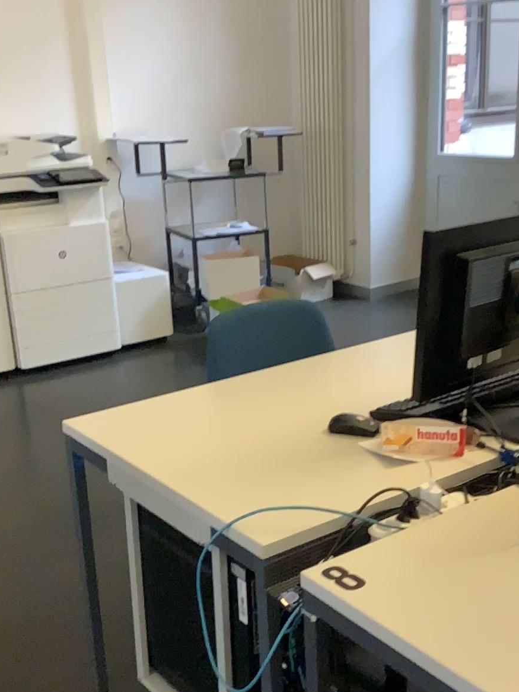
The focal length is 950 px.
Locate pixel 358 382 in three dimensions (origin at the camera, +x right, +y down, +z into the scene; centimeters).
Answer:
(25, 9, 234)

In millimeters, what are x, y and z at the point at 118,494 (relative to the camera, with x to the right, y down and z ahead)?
(-296, 311, 1983)

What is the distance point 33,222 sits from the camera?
16.1 feet

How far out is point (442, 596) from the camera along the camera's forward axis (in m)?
1.39

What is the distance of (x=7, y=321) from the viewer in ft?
16.1

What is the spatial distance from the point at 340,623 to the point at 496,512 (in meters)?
0.40

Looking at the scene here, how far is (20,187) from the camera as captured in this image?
4895 mm

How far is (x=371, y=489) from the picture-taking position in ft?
5.77

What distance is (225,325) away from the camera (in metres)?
2.63

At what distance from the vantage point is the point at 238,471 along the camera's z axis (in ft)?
6.11

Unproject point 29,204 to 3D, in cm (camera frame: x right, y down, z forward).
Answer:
(-118, -72, 490)

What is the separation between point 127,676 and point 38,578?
2.36 feet

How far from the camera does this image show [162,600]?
2012 mm

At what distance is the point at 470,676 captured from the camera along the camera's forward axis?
3.95 ft

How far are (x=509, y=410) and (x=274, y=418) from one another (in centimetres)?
52
